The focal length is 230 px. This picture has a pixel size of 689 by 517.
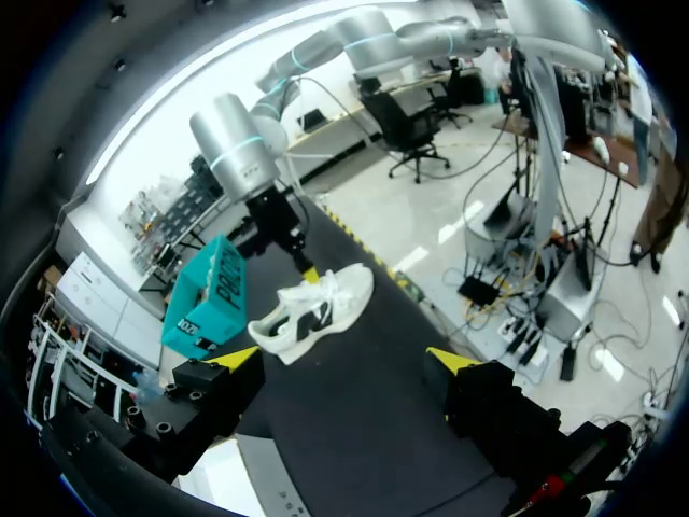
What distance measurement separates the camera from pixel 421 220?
1698 mm

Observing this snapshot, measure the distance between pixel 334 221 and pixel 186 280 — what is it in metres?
0.699

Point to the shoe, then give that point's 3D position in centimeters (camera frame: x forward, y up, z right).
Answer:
[313, 312], at (44.3, -9.6, -6.2)

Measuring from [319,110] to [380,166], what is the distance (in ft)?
3.714

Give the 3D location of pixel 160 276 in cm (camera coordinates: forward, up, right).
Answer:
(289.1, -19.9, -308.4)

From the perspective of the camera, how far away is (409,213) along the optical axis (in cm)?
180.9

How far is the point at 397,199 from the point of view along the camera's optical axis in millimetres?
2003

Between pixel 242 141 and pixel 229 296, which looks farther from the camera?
pixel 229 296

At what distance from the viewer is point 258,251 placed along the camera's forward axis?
350 mm

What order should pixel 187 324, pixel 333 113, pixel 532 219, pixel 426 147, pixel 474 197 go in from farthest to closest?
1. pixel 333 113
2. pixel 426 147
3. pixel 474 197
4. pixel 532 219
5. pixel 187 324

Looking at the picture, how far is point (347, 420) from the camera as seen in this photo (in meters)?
0.337

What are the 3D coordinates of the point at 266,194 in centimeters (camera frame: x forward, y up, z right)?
(33.2, 11.0, -12.4)

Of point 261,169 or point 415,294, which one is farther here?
point 415,294

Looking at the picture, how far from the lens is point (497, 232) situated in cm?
91.0

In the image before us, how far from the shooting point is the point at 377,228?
6.150ft

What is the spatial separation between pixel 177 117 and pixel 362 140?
291.2cm

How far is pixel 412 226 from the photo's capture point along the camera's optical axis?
169.5cm

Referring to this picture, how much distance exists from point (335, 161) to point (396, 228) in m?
2.163
